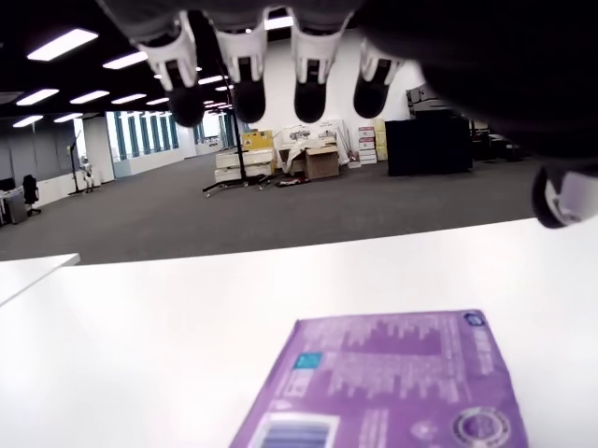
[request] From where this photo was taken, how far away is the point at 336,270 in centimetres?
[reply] 42 cm.
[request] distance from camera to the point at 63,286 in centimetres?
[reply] 47 cm.
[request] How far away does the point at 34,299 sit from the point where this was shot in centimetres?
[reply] 43 cm.
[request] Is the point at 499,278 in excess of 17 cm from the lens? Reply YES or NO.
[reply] YES.
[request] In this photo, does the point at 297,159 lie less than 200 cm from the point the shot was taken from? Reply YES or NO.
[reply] NO.
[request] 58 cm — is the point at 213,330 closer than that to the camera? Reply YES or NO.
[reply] YES.
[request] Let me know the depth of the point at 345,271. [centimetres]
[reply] 41 cm.
